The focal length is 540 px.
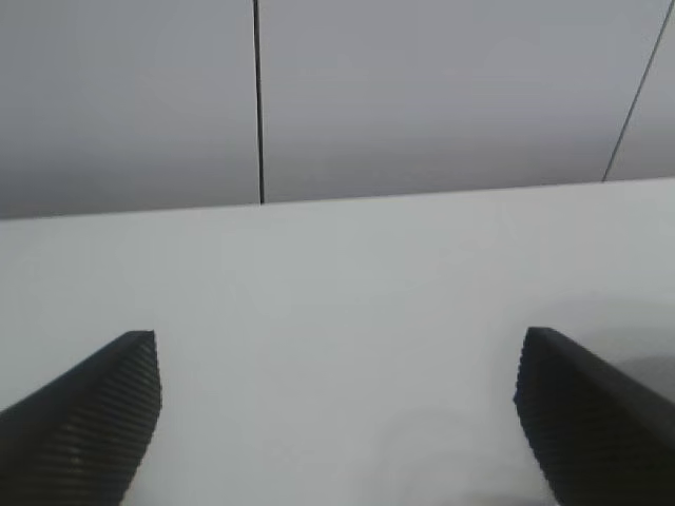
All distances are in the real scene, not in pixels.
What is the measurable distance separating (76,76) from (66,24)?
0.039 metres

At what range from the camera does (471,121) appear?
1.714ft

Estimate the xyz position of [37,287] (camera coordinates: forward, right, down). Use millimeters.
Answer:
(370, -209, 32)

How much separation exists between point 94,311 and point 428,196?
0.281 m

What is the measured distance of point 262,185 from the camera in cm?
52.1

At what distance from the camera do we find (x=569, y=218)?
0.462 meters

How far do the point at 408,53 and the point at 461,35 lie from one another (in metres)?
0.048

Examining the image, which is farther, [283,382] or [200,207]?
[200,207]

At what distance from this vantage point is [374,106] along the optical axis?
0.492 m

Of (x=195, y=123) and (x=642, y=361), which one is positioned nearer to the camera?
(x=642, y=361)

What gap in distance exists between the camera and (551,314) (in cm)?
37.3

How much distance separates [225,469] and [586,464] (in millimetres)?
224

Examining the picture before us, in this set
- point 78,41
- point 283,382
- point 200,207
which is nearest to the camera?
point 283,382

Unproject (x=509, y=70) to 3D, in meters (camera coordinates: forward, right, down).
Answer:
(0.496, 0.153, -0.156)

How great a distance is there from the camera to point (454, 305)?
1.236 feet

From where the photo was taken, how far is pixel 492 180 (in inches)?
22.60

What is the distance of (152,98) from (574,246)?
36.2 centimetres

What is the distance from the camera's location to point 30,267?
386 millimetres

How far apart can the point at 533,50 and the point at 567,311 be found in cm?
24.8

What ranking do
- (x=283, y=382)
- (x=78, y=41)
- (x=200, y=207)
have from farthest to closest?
(x=200, y=207) → (x=78, y=41) → (x=283, y=382)

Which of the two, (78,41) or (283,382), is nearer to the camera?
(283,382)

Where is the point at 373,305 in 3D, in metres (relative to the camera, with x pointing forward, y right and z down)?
(0.373, 0.021, 0.045)

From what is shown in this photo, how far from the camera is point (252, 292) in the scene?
1.238 feet
